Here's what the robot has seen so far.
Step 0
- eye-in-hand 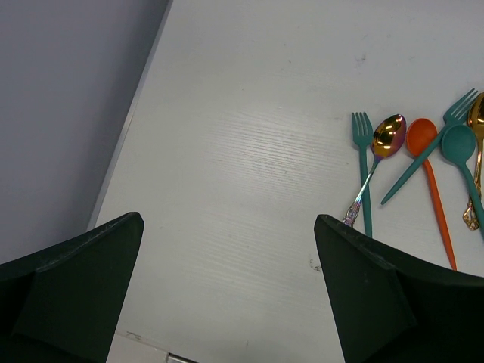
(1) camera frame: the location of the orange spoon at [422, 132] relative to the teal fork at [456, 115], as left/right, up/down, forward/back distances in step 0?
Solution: Left 4.6 cm, down 2.1 cm and back 0.8 cm
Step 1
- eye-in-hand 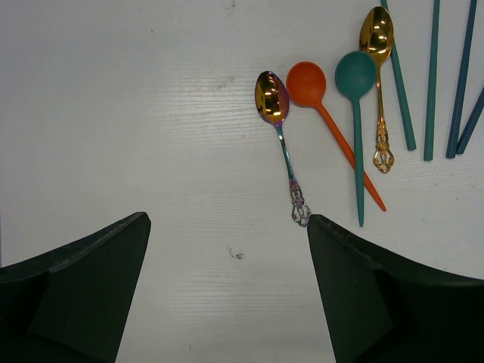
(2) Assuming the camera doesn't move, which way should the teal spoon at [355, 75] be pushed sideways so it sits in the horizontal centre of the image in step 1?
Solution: Left
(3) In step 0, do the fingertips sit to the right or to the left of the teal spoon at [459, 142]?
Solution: Left
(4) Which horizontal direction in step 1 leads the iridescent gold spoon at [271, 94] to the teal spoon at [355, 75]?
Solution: Right
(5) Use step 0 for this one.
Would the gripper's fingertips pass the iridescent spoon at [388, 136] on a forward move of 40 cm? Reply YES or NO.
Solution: YES
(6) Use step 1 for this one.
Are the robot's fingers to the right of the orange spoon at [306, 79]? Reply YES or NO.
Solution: NO
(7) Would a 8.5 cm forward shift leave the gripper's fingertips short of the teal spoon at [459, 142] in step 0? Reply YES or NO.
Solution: YES
